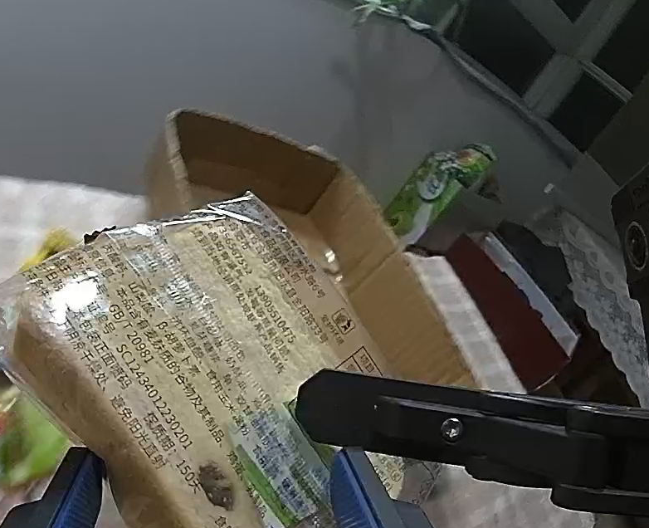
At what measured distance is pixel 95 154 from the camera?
2.291 feet

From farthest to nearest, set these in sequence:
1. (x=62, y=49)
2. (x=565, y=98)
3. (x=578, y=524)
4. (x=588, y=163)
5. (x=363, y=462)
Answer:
(x=565, y=98), (x=588, y=163), (x=62, y=49), (x=578, y=524), (x=363, y=462)

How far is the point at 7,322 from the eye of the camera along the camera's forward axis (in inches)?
3.85

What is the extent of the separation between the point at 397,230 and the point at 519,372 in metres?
0.370

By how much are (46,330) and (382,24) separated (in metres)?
0.783

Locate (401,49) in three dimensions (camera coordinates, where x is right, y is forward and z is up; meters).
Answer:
(0.140, 0.796, 0.356)

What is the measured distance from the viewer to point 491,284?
0.891 meters

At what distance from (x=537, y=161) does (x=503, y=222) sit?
183mm

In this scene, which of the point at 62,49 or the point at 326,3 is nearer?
the point at 62,49

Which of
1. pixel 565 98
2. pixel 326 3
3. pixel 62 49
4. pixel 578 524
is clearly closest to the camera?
pixel 578 524

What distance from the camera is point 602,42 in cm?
190.4

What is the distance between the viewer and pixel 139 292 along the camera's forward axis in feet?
0.346

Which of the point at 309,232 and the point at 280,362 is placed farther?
the point at 309,232

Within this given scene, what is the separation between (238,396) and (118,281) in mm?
38

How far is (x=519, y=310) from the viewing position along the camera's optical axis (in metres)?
0.869

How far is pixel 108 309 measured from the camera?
0.099 meters

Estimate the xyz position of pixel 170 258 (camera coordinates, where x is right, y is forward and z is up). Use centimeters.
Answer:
(-3.6, 11.5, 0.2)

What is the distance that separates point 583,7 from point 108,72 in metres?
2.026

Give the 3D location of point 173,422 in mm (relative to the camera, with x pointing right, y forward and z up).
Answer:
(-31, 99, -33)

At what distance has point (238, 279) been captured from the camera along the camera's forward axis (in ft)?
0.413

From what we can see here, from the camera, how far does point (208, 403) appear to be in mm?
106

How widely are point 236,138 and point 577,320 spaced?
113.0cm

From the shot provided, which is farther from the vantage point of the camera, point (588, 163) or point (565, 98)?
point (565, 98)
